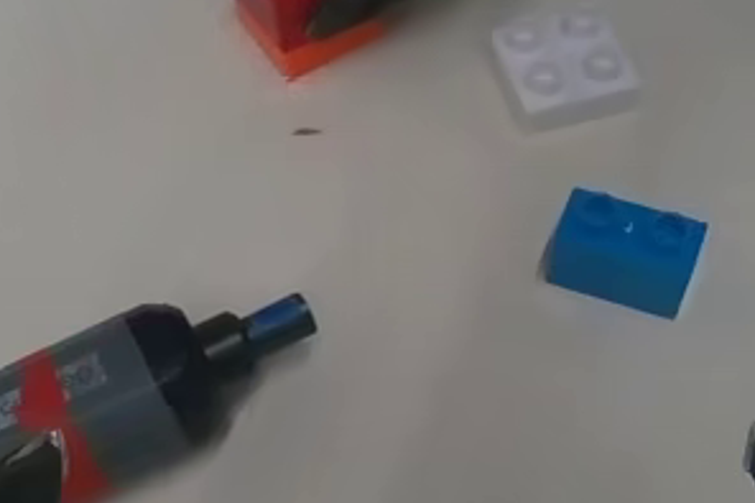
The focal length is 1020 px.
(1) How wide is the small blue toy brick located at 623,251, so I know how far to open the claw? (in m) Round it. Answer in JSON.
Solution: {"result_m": 0.02}
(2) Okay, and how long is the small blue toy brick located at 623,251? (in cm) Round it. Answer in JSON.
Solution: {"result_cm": 3}
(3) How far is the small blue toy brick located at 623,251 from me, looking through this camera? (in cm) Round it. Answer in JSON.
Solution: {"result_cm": 23}
